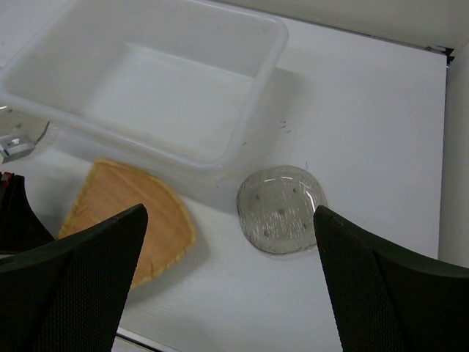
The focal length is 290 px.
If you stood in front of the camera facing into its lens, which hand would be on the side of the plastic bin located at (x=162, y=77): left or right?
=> right
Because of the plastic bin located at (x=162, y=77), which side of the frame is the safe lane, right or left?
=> right
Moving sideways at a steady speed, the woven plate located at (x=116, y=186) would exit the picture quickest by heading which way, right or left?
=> left
